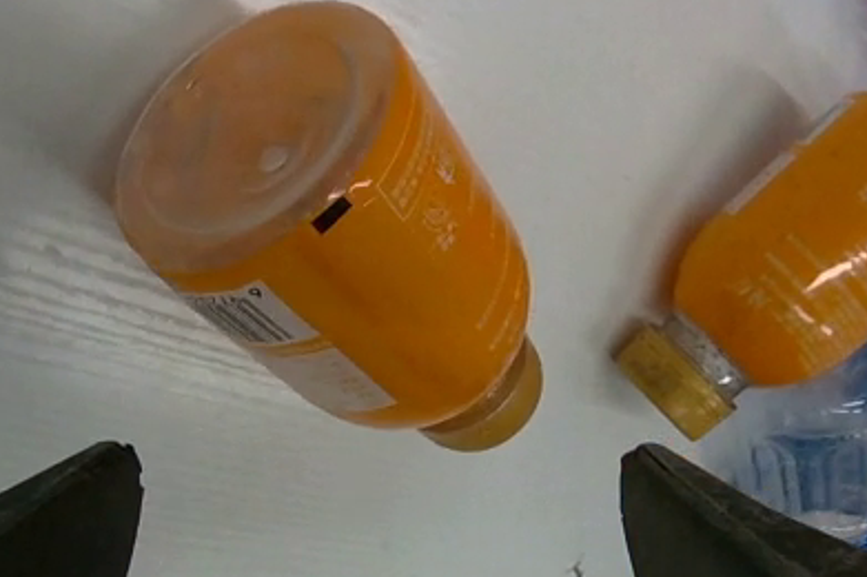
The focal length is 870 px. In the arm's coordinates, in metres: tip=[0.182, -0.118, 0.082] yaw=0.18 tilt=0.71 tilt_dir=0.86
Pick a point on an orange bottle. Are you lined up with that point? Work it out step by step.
Orange bottle: pixel (859, 216)
Going straight down, the gripper lands at: (315, 400)
Error right in the picture ~ 0.180 m
Error up in the picture ~ 0.005 m
Picture right, in the arm's axes = (cos(yaw), sin(yaw)) = (cos(0.18), sin(0.18)) = (0.984, 0.179)
Picture up, in the arm's axes = (-sin(yaw), cos(yaw)) = (-0.179, 0.984)
Move = error right * picture right + error up * picture up = 0.180 * (0.984, 0.179) + 0.005 * (-0.179, 0.984) = (0.176, 0.037) m
Goal = tip + move = (0.182, -0.118) + (0.176, 0.037) = (0.358, -0.081) m
Distance to move = sqrt(0.176**2 + 0.037**2) = 0.180 m
Lined up (within 0.02 m)? 0.180 >= 0.02, so no
